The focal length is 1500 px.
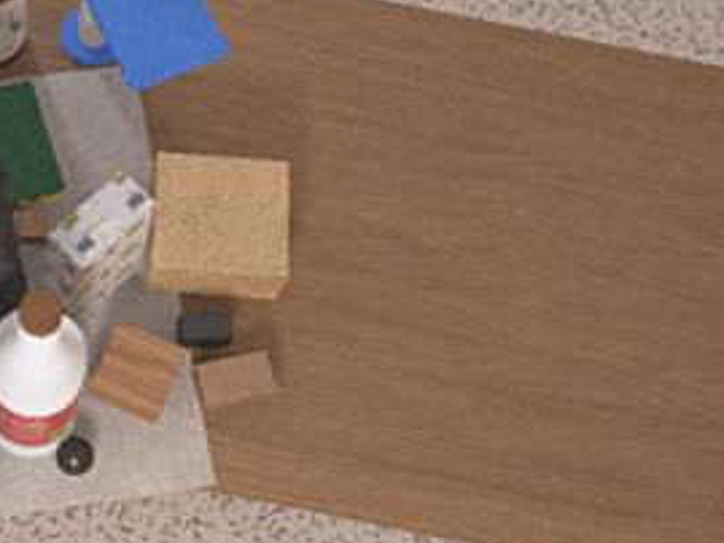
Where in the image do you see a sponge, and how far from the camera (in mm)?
[17, 141], 1326 mm

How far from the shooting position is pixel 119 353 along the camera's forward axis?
49.79 inches

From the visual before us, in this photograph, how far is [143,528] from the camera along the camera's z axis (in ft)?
6.31

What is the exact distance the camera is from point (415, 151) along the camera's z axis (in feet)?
4.73

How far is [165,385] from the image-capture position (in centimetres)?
126.5

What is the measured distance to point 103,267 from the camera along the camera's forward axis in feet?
3.99

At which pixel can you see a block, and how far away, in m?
(135, 372), 1.263 m

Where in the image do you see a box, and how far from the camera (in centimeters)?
(98, 245), 116.3 centimeters

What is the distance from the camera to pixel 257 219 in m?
1.31
